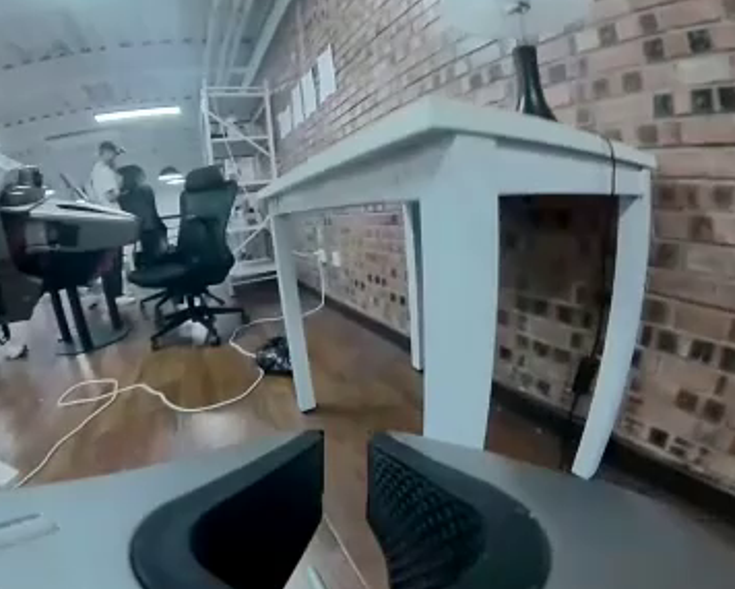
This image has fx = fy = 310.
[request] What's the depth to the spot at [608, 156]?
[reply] Approximately 35 centimetres.
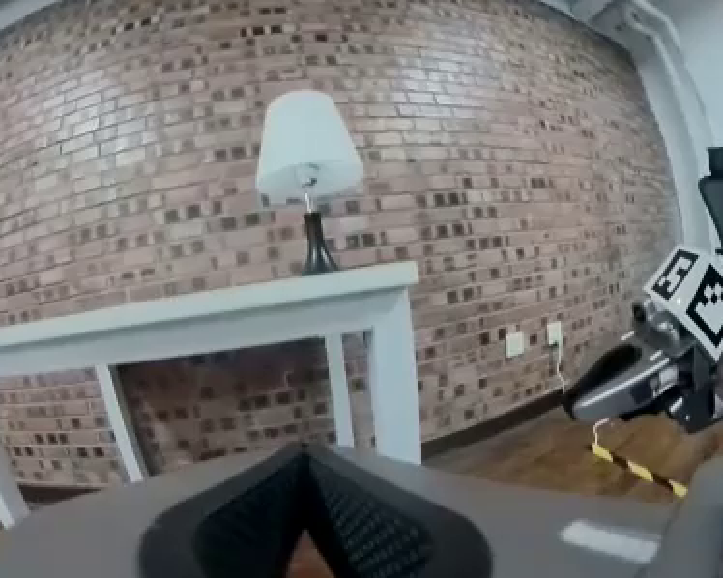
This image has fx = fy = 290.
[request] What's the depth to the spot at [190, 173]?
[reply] Approximately 83 centimetres.
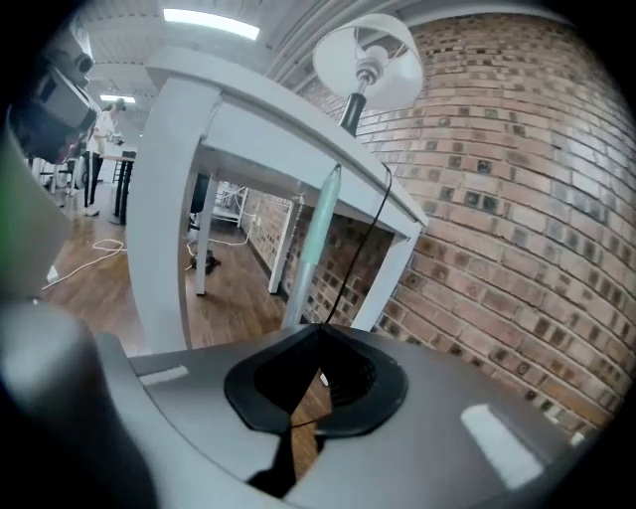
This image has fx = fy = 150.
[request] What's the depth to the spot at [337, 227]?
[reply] Approximately 73 centimetres.
